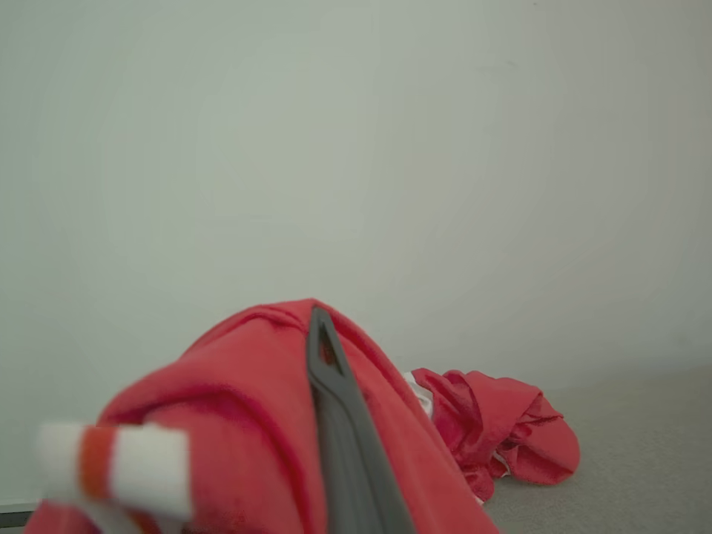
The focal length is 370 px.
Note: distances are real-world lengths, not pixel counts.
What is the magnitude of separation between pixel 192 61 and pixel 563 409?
74.4 cm

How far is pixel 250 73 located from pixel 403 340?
1.838ft

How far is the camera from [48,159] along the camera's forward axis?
1.812 feet

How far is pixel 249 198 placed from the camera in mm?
630

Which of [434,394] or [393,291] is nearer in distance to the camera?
[434,394]

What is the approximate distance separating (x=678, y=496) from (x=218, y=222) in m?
0.667

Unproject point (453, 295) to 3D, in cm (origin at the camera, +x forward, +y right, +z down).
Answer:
(73.7, 18.9, 5.8)

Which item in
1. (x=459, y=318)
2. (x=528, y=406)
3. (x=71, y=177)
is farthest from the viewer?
(x=459, y=318)

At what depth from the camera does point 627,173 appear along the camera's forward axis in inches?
30.21

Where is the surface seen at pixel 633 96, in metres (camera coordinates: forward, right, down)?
(0.744, 0.517, -0.319)

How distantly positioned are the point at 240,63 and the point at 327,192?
0.255m

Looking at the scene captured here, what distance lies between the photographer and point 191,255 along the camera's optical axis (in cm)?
62.2

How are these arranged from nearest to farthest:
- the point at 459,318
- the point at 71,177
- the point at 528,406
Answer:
the point at 528,406, the point at 71,177, the point at 459,318

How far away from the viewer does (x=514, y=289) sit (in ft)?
2.495

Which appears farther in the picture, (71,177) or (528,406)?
(71,177)

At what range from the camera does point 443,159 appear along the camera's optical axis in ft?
2.265

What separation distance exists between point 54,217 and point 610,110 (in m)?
1.034

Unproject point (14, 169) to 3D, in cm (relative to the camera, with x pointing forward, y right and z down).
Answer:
(54.2, -58.1, -17.1)

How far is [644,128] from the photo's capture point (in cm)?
75.9

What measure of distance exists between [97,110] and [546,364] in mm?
994

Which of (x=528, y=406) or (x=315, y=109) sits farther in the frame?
(x=315, y=109)

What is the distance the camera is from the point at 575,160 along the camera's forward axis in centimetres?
74.1

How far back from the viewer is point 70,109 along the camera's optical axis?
55.1 cm
